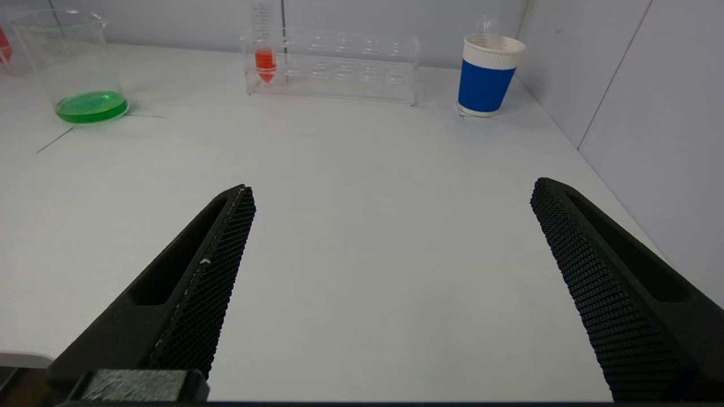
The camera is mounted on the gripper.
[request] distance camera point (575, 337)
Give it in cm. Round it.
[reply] Approx. 24 cm.
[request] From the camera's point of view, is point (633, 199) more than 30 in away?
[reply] No.
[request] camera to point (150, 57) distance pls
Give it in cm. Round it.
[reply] Approx. 61 cm.
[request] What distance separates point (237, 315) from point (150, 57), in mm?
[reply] Approx. 557 mm.
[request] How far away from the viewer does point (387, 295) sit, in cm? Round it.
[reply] Approx. 26 cm.
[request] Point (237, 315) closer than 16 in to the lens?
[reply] Yes.
